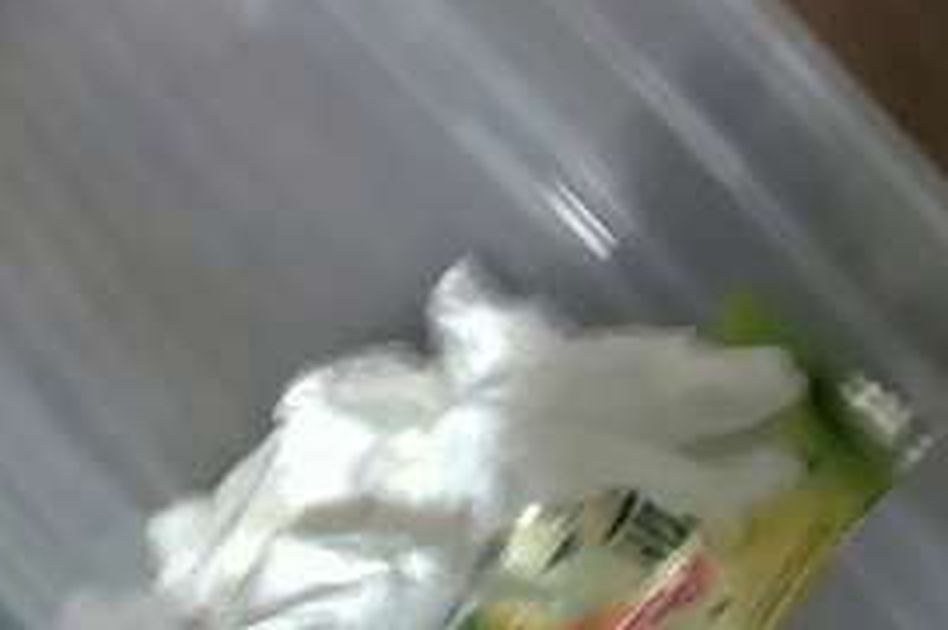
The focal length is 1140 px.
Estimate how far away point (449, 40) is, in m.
0.243
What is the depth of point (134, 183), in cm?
24.3
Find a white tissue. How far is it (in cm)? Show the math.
Position in the image: (316, 558)
Edges: (159, 588), (700, 341)
Apparent size = sqrt((700 - 159)^2 + (588 - 341)^2) = 595 px
True size: about 11.3 cm
Depth = focal length * true size / apparent size = 1140 * 11.3 / 595 = 21.7 cm
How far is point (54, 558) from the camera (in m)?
0.245
